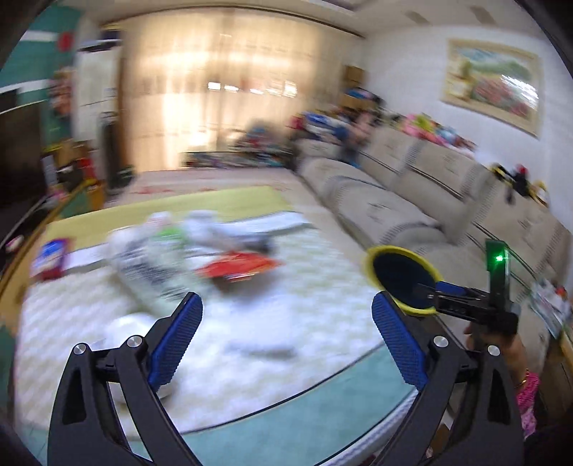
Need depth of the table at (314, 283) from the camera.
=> Looks like 0.35 m.
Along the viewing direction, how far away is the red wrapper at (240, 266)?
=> It's about 0.32 m away.
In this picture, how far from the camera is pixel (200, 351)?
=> Roughly 0.23 m.
